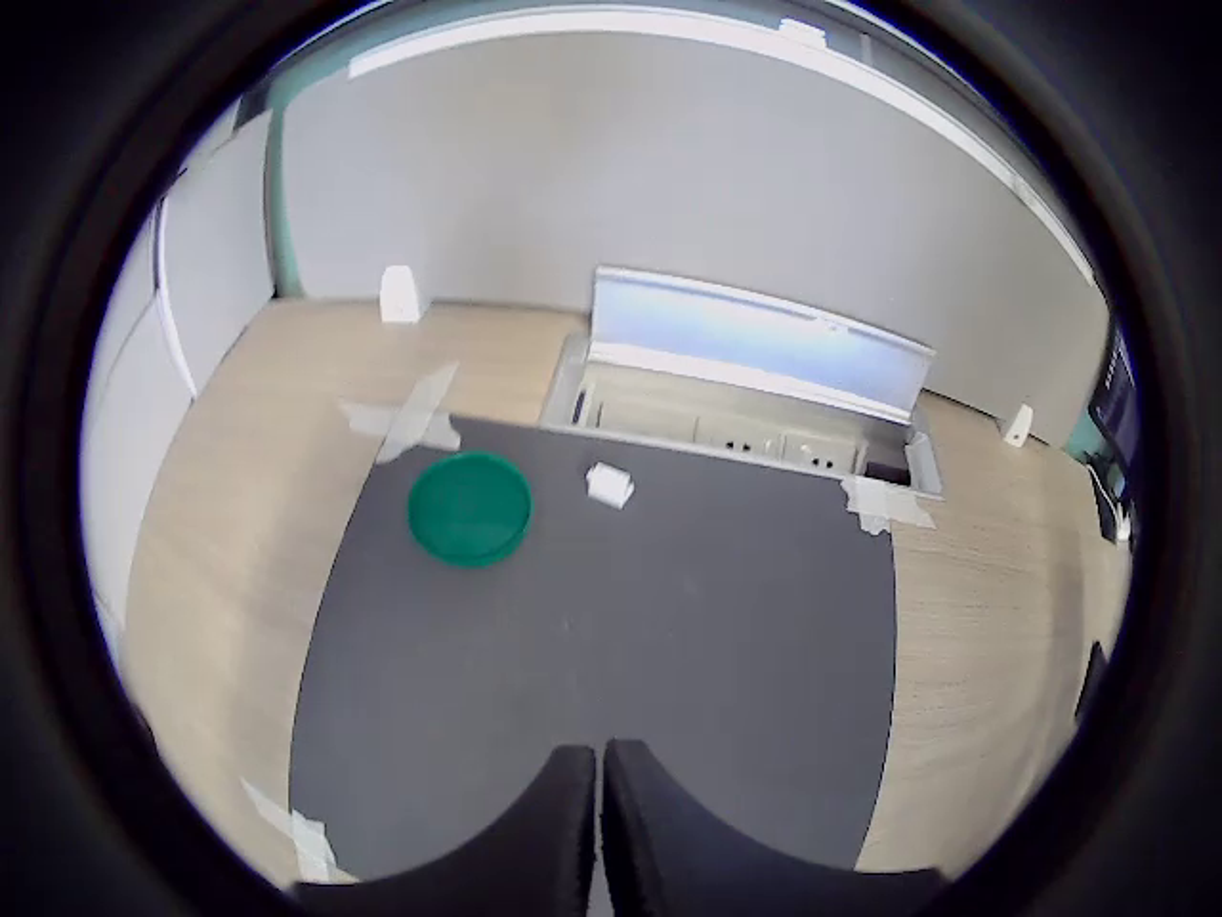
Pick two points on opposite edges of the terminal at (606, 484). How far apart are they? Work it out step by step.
True size: about 3.1 cm
Edges: (587, 477), (632, 494)
Size in the image = sqrt((632 - 587)^2 + (494 - 477)^2) = 48 px
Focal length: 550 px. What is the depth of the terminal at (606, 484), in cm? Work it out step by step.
Distance from the camera = focal length * true size / size in the image = 550 * 3.1 / 48 = 35.5 cm
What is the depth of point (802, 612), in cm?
32.1
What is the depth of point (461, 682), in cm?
28.1
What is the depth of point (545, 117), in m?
0.297
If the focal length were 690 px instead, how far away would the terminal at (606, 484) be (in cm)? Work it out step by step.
Distance from the camera = focal length * true size / size in the image = 690 * 3.1 / 48 = 44.6 cm
